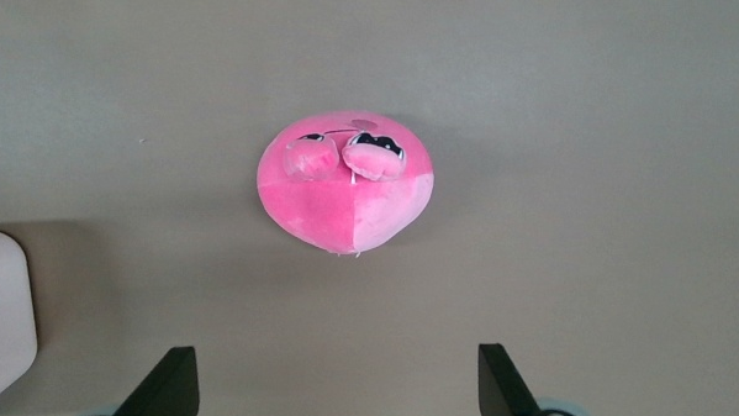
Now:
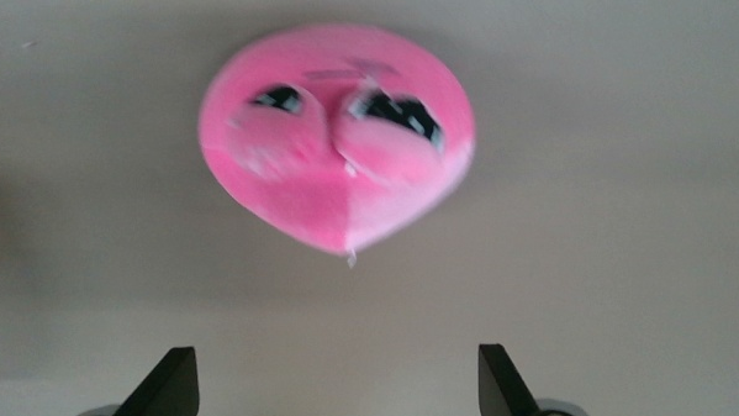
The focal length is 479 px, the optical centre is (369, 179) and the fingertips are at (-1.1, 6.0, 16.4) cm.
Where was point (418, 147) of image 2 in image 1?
[392, 156]
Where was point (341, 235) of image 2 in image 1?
[350, 233]
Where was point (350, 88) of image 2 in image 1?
[351, 135]
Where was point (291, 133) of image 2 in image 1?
[320, 149]
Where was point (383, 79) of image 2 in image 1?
[369, 129]
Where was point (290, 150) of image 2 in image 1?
[320, 157]
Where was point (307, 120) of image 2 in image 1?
[328, 145]
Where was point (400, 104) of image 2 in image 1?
[378, 140]
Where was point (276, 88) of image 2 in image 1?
[308, 135]
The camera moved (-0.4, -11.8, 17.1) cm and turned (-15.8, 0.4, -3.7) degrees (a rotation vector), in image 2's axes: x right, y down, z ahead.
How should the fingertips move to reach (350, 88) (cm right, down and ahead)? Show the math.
Same point in image 1: (351, 135)
Lens distortion: small
Without the rotation = (351, 135) rotated by (15.8, -0.4, 3.7) degrees = (354, -7)
Parallax in y = -7 - 88 = -95 px
Pixels from centre = -7 - 179 = -186 px
Depth = (focal length * move down - pixels from centre * move ahead) / parallax = (479 * (-11.8) - (-186) * 17.1) / (-95) = (-5652.2 - (-3180.6)) / (-95) = -2471.6 / (-95) = 26.0 cm
Right of the camera = (x - centre x) * depth / focal length = (350 - 369) * 26.0 / 479 = -1.0 cm
Down from the camera = (y - centre y) * depth / focal length = (88 - 179) * 26.0 / 479 = -4.9 cm
From the fingertips = (right, down, depth) - fingertips = (-1.0, -4.9, 26.0) - (-1.1, 6.0, 16.4) = (0.1, -10.9, 9.6) cm
Between the fingers? no
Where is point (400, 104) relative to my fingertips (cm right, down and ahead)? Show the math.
Same point in image 1: (378, 140)
Lens distortion: small
Without the rotation = (378, 140) rotated by (15.8, -0.4, 3.7) degrees = (382, 1)
Parallax in y = 1 - 104 = -103 px
Pixels from centre = 1 - 179 = -178 px
Depth = (focal length * move down - pixels from centre * move ahead) / parallax = (479 * (-11.8) - (-178) * 17.1) / (-103) = (-5652.2 - (-3043.8)) / (-103) = -2608.4 / (-103) = 25.3 cm
Right of the camera = (x - centre x) * depth / focal length = (400 - 369) * 25.3 / 479 = 1.6 cm
Down from the camera = (y - centre y) * depth / focal length = (104 - 179) * 25.3 / 479 = -4.0 cm
From the fingertips = (right, down, depth) - fingertips = (1.6, -4.0, 25.3) - (-1.1, 6.0, 16.4) = (2.7, -10.0, 8.9) cm
Between the fingers? no
